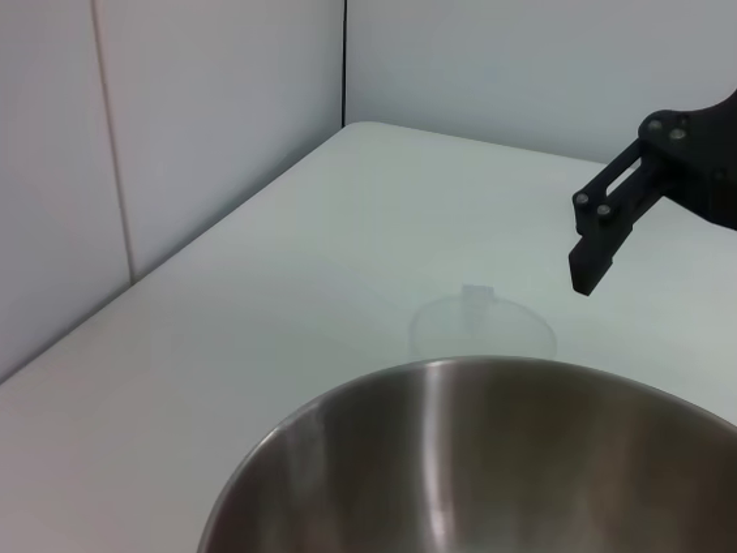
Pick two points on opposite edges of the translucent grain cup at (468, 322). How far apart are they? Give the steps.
True size ≈ 8.9 cm
Edges: (411, 323), (544, 321)
Size in pixels = √((544 − 411)² + (323 − 321)²) = 133 px
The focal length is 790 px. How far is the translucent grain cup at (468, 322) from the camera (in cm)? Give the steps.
Distance from the camera = focal length × true size ÷ size in pixels = 790 × 8.9 ÷ 133 = 52.9 cm
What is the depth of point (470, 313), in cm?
53.0
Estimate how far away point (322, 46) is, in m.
0.762
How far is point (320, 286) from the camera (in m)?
0.551
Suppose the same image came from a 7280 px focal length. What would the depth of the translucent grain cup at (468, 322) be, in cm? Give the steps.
Distance from the camera = focal length × true size ÷ size in pixels = 7280 × 8.9 ÷ 133 = 487.2 cm
